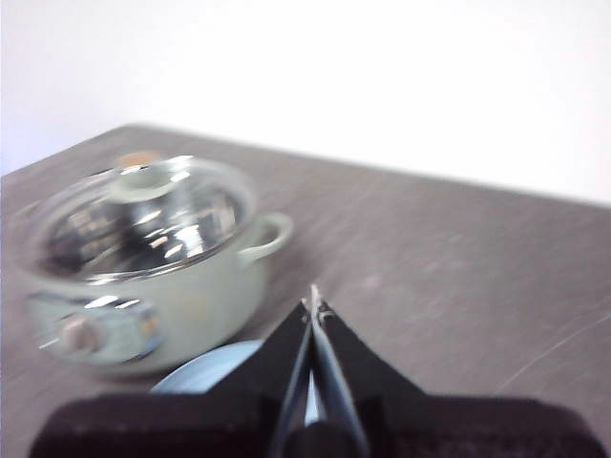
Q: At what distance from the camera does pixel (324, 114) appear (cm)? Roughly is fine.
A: 85 cm
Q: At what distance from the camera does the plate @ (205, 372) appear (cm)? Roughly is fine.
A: 43 cm
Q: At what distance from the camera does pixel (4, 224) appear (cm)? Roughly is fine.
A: 69 cm
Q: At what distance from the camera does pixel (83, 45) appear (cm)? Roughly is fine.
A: 100 cm
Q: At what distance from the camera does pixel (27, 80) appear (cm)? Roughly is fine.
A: 113 cm
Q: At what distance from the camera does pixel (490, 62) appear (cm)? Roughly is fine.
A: 68 cm
